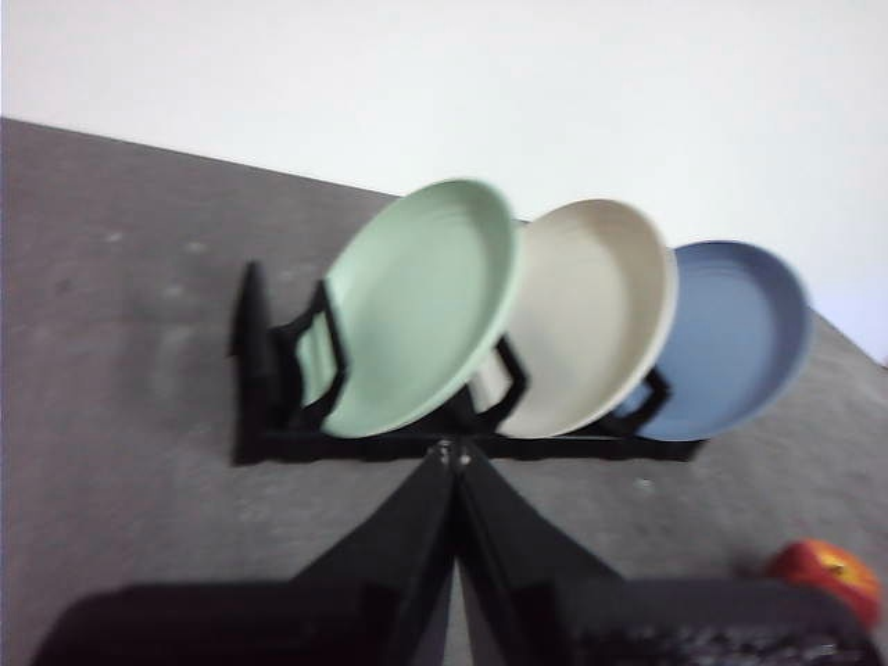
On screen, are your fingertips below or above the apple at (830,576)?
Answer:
above
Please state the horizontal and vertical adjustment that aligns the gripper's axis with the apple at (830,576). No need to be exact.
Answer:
right by 25 cm, down by 23 cm
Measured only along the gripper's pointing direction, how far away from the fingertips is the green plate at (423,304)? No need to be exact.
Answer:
~31 cm
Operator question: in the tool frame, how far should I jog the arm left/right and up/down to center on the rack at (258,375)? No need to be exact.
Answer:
left by 11 cm, down by 8 cm
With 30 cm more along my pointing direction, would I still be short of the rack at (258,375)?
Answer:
no
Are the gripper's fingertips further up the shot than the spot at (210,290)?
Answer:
no
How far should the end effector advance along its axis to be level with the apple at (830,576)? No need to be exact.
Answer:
~22 cm
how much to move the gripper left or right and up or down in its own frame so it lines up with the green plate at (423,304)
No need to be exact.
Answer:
left by 2 cm, down by 7 cm
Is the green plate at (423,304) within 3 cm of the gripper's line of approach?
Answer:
no
